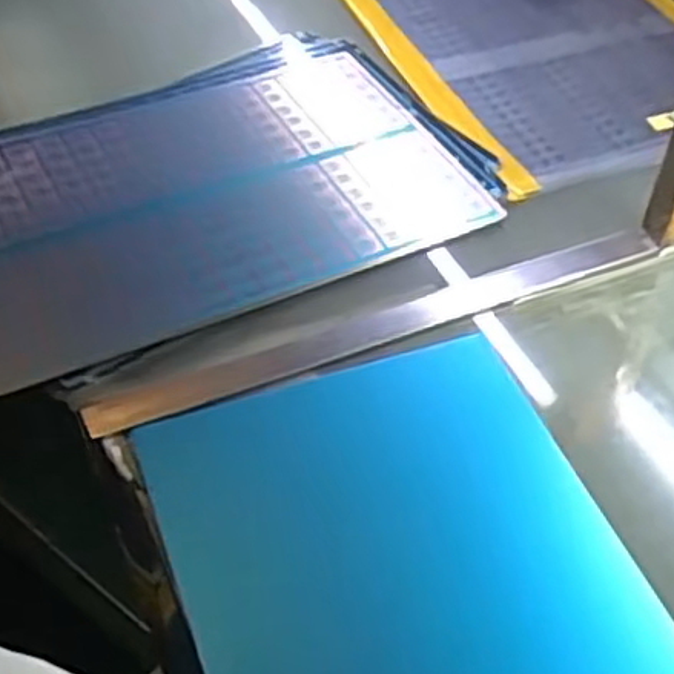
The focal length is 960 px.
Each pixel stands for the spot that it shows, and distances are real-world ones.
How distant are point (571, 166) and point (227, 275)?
33.7 centimetres

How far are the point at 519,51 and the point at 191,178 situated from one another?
0.40 m

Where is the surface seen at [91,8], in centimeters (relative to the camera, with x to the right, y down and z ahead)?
(-31.7, -42.3, 128.3)

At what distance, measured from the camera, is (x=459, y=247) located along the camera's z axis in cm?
79.1

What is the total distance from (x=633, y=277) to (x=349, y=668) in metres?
0.39

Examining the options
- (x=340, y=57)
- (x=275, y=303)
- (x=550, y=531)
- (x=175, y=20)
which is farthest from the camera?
(x=175, y=20)

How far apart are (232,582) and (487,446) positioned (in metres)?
0.19

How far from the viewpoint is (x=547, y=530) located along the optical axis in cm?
61.8

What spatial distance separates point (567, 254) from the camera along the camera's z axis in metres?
0.79

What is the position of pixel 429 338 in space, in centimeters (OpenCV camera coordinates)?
(7.0, 0.2, 72.2)

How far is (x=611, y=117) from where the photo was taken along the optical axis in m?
0.92

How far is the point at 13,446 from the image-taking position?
47.26 inches

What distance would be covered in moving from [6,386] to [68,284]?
9.9 cm

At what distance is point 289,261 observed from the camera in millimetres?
763

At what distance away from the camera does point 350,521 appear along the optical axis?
64.0cm

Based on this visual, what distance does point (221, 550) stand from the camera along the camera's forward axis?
62.7 cm

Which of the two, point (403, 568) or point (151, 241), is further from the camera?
point (151, 241)

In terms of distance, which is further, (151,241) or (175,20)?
(175,20)

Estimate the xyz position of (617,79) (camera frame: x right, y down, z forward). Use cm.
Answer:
(28.2, -25.7, 96.6)

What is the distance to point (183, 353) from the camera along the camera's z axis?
2.275 feet

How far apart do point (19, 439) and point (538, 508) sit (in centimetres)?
78.2

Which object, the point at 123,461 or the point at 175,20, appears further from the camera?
the point at 175,20

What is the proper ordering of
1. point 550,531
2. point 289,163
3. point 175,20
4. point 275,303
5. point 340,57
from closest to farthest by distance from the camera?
point 550,531 → point 275,303 → point 289,163 → point 340,57 → point 175,20
